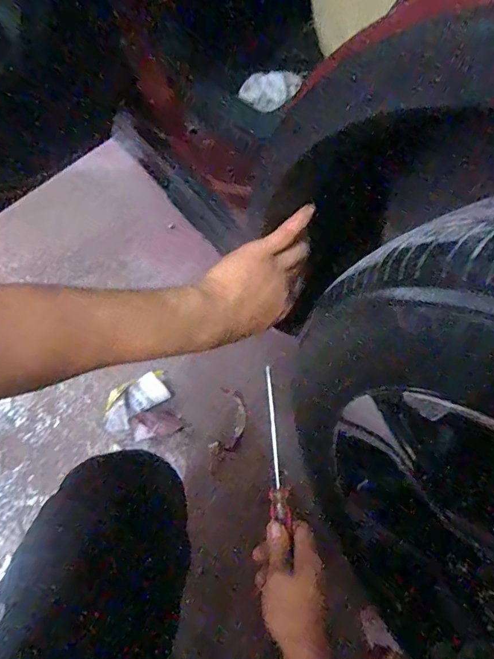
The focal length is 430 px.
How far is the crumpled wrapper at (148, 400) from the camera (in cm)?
91.1
